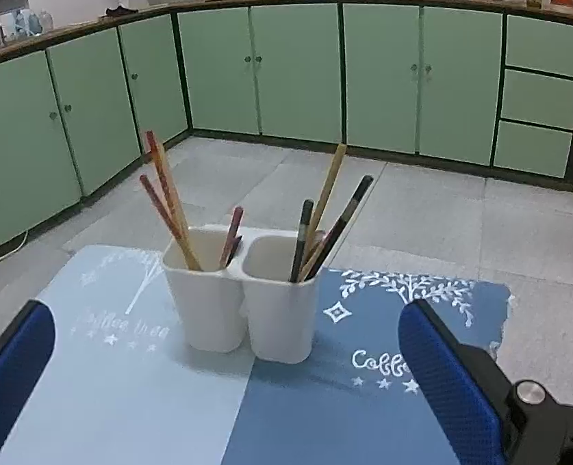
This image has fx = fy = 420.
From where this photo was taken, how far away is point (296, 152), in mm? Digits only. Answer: 2133
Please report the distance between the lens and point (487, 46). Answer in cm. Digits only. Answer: 148.7
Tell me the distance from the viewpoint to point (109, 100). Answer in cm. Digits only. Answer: 175.4
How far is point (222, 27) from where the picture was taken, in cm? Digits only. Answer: 194.4
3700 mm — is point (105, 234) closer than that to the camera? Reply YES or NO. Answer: YES
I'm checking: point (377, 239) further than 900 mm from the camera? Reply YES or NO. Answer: YES
